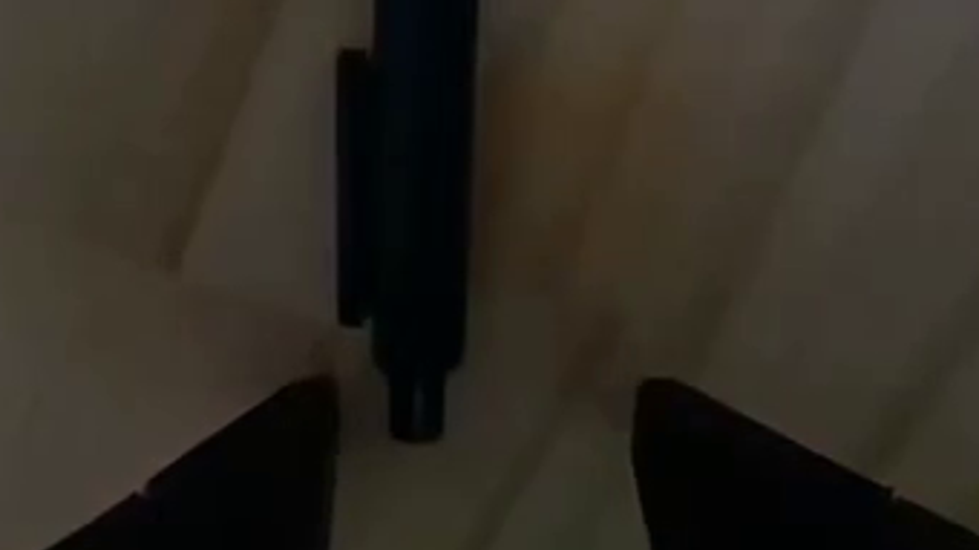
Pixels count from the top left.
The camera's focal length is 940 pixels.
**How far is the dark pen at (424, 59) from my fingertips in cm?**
4.6

